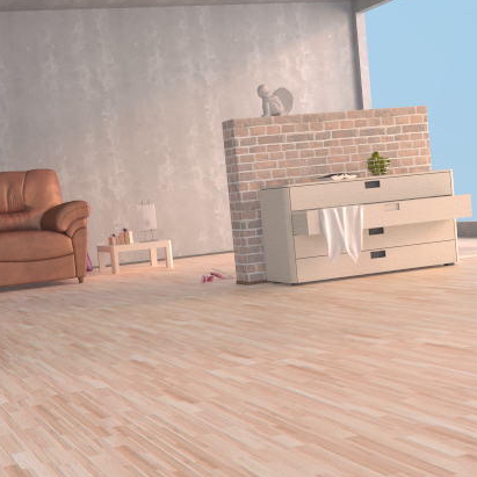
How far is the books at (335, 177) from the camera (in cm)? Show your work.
Opposite edges: (319, 177), (357, 176)
Actual size ≈ 23.5 cm
Size in the image = √((357 − 319)² + (177 − 176)²) = 38 px
Focal length ≈ 1030 px
Distance from the camera = focal length × actual size ÷ size in the image = 1030 × 23.5 ÷ 38 = 637.0 cm
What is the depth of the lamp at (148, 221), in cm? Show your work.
Opposite edges: (145, 202), (148, 240)
Actual size ≈ 34.1 cm
Size in the image = √((148 − 145)² + (240 − 202)²) = 38 px
Distance from the camera = focal length × actual size ÷ size in the image = 1030 × 34.1 ÷ 38 = 924.3 cm
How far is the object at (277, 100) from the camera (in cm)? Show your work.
Opposite edges: (257, 94), (292, 94)
Actual size ≈ 22.4 cm
Size in the image = 292 − 257 = 35 px
Distance from the camera = focal length × actual size ÷ size in the image = 1030 × 22.4 ÷ 35 = 659.2 cm
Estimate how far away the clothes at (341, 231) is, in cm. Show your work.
Opposite edges: (353, 205), (354, 262)
Actual size ≈ 34.0 cm
Size in the image = √((354 − 353)² + (262 − 205)²) = 57 px
Distance from the camera = focal length × actual size ÷ size in the image = 1030 × 34.0 ÷ 57 = 614.4 cm
